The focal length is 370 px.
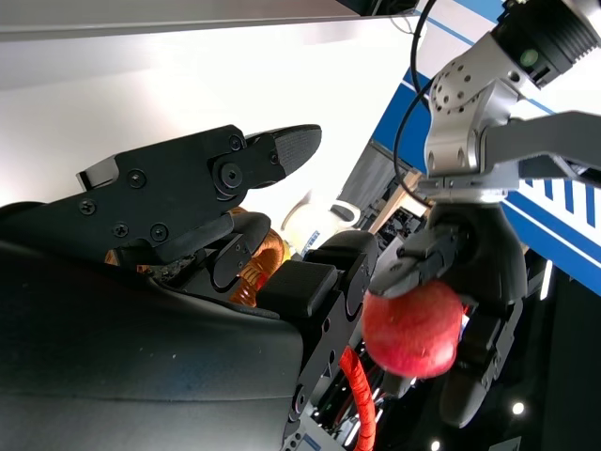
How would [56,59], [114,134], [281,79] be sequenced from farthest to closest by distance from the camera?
[281,79]
[114,134]
[56,59]

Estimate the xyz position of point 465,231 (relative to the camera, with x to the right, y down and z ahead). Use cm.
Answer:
(13.3, 0.3, 30.2)

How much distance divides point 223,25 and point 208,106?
5.6cm

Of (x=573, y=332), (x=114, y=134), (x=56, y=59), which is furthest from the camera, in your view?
(x=573, y=332)

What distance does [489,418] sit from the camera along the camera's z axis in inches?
114.48

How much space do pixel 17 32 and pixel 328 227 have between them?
1.395ft

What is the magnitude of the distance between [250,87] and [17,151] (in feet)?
0.573

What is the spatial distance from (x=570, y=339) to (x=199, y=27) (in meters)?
3.510

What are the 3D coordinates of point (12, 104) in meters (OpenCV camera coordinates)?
(-0.123, -0.052, 0.155)

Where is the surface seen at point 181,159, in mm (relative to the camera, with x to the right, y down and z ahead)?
(-26, -15, 78)

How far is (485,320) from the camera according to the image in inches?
11.39

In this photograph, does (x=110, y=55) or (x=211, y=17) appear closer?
(x=110, y=55)

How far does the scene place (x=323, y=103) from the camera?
1.485ft

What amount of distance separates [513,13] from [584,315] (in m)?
3.455

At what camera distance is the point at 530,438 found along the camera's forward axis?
2.477 m

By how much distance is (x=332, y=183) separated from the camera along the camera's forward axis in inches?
29.20

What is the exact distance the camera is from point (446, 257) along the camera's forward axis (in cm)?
27.9

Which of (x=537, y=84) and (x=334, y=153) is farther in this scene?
(x=334, y=153)

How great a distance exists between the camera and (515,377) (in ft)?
9.922

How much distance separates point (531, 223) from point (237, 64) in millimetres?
1107

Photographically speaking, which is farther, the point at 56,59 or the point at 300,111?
the point at 300,111

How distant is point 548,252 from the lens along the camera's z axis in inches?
43.37

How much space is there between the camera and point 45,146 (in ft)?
0.592
